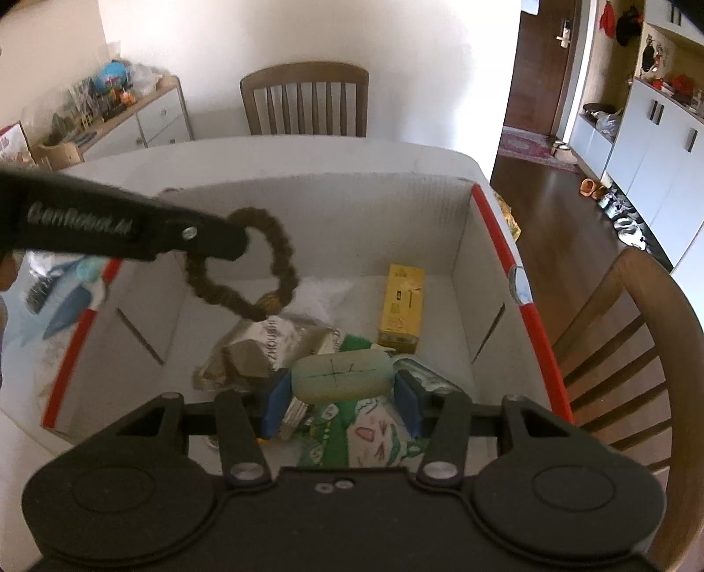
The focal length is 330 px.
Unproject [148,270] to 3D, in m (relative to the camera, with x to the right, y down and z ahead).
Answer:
(-0.167, -0.025, 0.241)

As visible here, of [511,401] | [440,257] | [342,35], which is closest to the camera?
[511,401]

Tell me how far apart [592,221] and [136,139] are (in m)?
2.427

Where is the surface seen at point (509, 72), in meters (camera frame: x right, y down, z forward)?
(0.590, -0.823, 0.859)

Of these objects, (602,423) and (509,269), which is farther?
(602,423)

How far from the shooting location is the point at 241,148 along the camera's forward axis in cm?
52.0

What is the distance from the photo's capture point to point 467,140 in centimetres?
112.4

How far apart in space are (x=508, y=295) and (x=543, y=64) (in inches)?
116.60

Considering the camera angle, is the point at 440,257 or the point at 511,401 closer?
the point at 511,401

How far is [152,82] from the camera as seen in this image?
0.918 m

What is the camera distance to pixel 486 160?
1.176 meters

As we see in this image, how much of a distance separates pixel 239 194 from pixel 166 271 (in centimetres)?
10.4

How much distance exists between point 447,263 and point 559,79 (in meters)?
2.970

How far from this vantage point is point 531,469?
0.168ft

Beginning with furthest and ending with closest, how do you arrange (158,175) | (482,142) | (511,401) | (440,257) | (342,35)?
(482,142) → (342,35) → (158,175) → (440,257) → (511,401)

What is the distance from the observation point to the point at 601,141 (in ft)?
5.505

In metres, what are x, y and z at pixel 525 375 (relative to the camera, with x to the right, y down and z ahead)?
(0.100, 0.042, 0.159)

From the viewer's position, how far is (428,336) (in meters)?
0.276

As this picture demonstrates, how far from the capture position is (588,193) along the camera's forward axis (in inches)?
69.57

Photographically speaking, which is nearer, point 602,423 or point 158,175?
point 602,423

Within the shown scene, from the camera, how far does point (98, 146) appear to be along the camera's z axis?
69.6 centimetres

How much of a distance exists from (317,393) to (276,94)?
119.8 cm

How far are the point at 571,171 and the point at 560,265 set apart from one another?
127.5cm
